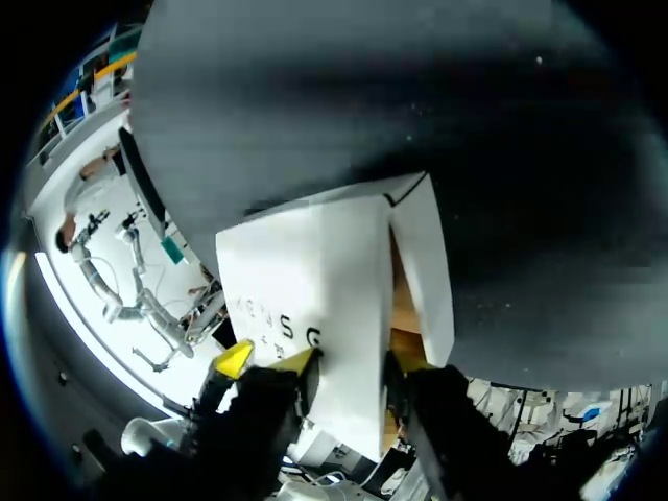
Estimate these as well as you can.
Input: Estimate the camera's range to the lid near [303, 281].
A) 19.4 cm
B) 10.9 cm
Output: B
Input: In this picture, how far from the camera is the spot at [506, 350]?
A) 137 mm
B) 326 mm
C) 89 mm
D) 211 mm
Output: A
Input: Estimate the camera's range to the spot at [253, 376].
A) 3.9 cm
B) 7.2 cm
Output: B
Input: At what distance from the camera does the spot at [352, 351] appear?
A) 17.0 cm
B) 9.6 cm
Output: B
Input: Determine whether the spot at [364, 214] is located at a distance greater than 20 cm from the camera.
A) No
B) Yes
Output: A
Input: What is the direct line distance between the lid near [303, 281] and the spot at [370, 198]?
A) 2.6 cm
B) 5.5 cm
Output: B
